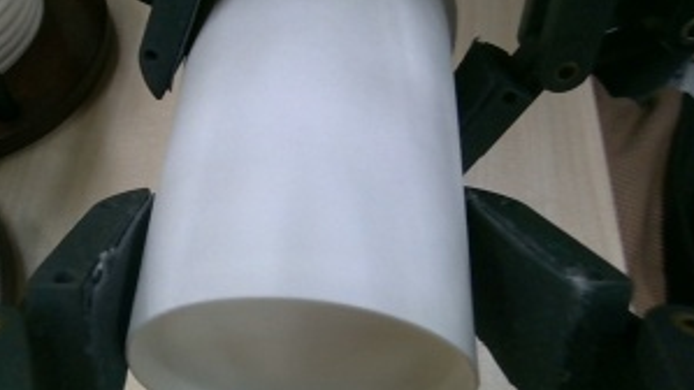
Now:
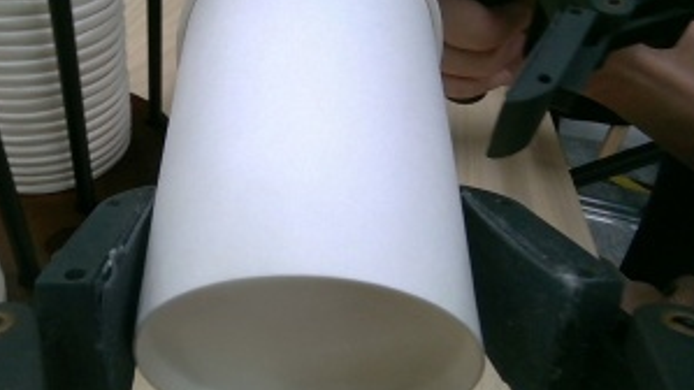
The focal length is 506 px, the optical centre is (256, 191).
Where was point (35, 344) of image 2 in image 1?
on the gripper
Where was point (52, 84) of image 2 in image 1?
out of view
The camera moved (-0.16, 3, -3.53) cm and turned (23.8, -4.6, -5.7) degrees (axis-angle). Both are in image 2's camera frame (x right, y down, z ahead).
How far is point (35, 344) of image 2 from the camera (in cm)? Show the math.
Match in image 1: it moves with the camera, so can't triangulate
Depth by eye ≈ 5.8 cm
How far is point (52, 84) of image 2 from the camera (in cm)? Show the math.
Match in image 1: out of view, so can't triangulate
Depth by eye ≈ 17.6 cm
